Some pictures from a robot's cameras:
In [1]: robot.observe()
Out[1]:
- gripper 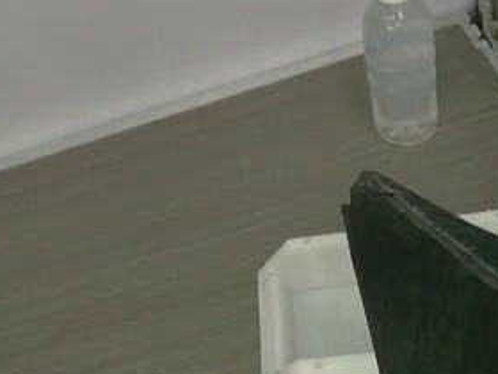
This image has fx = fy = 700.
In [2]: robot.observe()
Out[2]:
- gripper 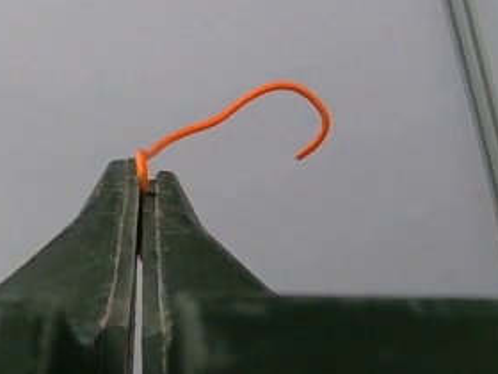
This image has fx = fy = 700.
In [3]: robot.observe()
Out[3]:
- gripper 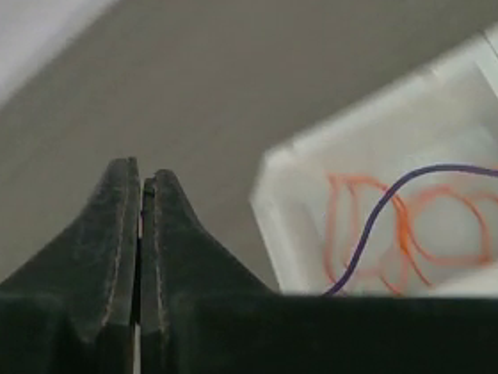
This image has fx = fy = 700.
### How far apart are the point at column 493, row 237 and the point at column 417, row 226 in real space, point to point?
4.4 cm

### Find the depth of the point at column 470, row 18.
47.1 cm

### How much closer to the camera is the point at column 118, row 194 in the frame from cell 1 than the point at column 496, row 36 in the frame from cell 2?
17.0 cm

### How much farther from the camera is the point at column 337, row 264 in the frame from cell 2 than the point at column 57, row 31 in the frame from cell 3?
32.5 cm

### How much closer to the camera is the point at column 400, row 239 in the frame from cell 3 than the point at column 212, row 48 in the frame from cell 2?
41.8 cm

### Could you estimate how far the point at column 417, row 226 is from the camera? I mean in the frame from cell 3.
45.5 cm

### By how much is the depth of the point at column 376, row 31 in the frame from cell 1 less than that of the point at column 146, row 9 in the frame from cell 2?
17.2 cm

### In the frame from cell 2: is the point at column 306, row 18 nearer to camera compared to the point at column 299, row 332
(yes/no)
no

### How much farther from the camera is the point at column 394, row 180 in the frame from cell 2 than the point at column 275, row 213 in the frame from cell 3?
55.8 cm

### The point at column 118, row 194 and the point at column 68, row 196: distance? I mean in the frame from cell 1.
6.7 cm

